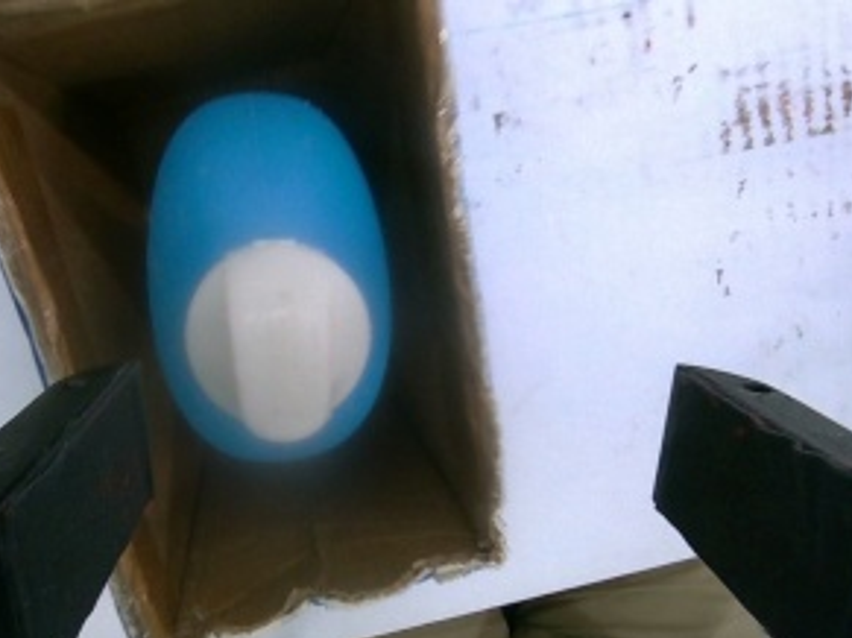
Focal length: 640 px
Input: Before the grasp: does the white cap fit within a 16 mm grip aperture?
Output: No.
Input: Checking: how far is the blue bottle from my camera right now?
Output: 115 mm.
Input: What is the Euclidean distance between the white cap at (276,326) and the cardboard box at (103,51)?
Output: 108 mm.
